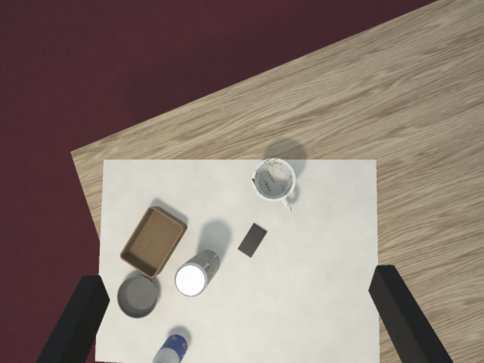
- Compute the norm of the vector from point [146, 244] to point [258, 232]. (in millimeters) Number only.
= 231
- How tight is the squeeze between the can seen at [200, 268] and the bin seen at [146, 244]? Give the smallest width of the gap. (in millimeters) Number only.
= 44
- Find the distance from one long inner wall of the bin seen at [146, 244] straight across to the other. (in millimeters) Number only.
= 76
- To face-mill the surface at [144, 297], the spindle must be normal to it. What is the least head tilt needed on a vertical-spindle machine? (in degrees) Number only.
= 0
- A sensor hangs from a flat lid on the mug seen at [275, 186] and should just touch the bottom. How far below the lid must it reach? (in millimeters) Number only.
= 66
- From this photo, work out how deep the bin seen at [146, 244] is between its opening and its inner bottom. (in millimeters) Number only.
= 29
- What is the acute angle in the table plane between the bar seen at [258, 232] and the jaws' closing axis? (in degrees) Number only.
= 56
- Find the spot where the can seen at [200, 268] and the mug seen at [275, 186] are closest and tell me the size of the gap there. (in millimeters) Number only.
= 143
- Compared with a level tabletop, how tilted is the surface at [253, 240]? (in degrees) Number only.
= 0
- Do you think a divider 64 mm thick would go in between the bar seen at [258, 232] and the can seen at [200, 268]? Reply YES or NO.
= NO.
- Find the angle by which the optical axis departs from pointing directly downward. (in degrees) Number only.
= 6
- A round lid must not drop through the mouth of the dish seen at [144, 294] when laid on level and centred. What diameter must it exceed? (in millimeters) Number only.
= 78
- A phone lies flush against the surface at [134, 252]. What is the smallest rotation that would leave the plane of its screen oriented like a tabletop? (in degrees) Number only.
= 1
